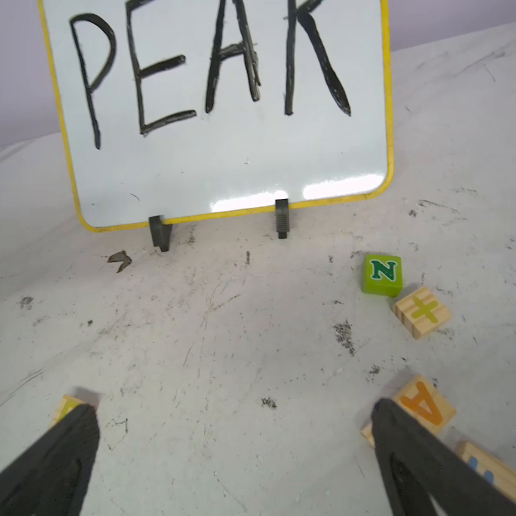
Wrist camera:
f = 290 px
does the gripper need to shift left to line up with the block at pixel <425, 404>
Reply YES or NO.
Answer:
NO.
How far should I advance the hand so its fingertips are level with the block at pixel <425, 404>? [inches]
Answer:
3.0 inches.
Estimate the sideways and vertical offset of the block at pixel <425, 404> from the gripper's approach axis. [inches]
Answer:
Right by 5.4 inches, then down by 3.7 inches.
